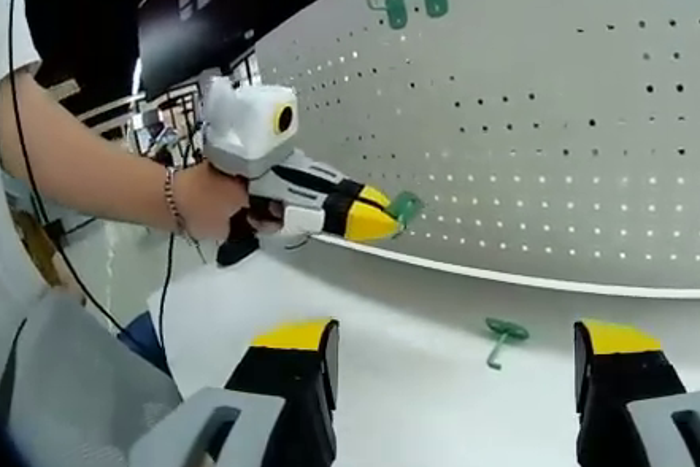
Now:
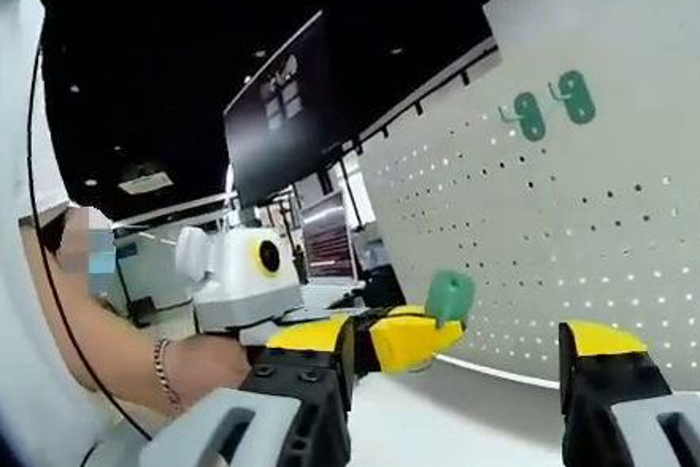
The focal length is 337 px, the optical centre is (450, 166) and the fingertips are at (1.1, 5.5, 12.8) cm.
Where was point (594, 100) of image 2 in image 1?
[449, 0]
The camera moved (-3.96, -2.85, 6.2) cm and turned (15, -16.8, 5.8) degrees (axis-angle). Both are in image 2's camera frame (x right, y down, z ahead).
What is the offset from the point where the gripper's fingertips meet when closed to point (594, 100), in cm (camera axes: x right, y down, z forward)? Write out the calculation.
In image 1: (449, 0)
Lens distortion: too large to triangulate
Depth ≈ 25.1 cm
Right of the camera ≈ 11.6 cm
Down from the camera ≈ -5.3 cm
Offset = (right, down, depth) - fingertips = (11.6, -5.3, 25.1) - (1.1, 5.5, 12.8) = (10.5, -10.8, 12.3) cm
Is that point where the fingertips would close? no
